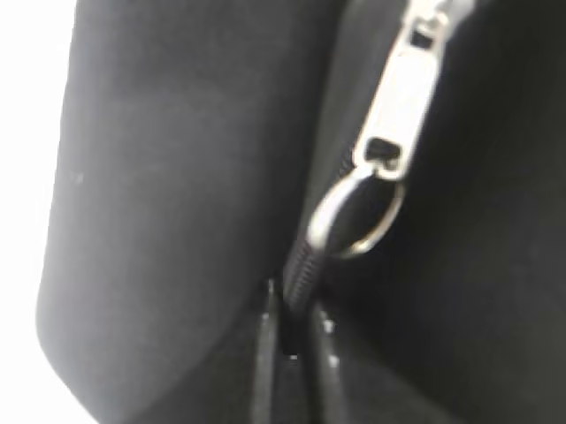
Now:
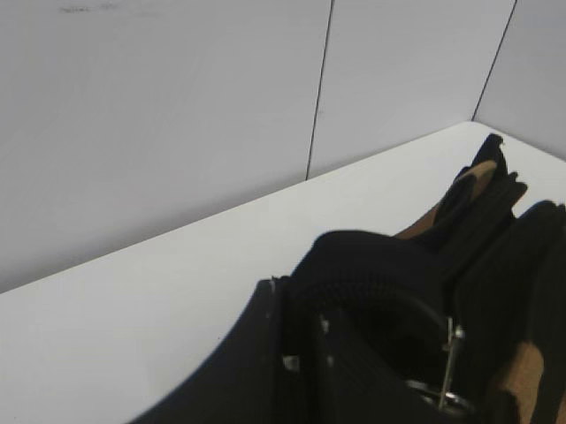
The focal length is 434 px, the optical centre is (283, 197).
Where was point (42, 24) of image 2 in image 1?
out of view
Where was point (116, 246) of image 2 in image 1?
out of view
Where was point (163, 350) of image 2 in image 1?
out of view
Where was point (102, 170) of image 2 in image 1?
out of view
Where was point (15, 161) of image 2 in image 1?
out of view
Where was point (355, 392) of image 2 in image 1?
on the gripper
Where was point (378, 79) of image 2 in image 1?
out of view
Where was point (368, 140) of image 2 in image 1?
out of view
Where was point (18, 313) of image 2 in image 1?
out of view
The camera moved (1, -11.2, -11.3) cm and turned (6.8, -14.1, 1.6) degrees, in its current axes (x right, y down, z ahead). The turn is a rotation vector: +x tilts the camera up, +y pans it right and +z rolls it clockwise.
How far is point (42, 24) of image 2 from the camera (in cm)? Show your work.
Same point in image 1: out of view, so can't triangulate
Estimated depth ≈ 31.6 cm
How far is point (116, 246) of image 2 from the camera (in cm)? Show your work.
Same point in image 1: out of view, so can't triangulate
Estimated depth ≈ 46.0 cm
